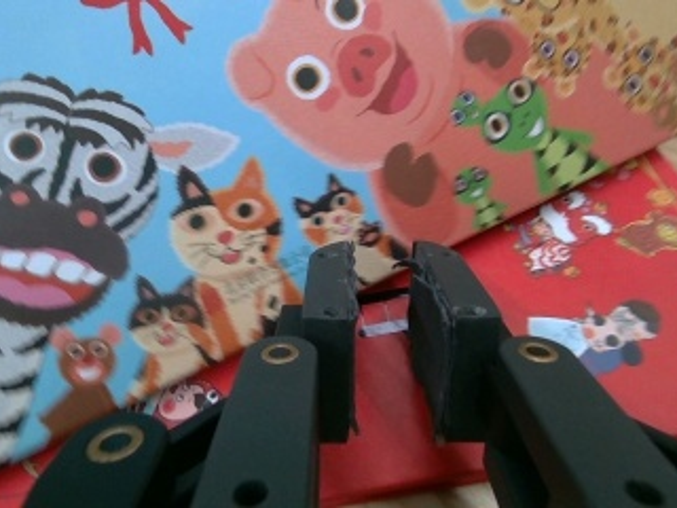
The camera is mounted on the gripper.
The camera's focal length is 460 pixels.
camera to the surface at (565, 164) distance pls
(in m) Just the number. 0.124
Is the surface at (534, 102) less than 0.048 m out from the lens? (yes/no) no
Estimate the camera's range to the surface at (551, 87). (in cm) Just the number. 12.0
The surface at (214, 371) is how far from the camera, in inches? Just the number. 4.4
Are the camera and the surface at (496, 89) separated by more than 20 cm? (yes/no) no
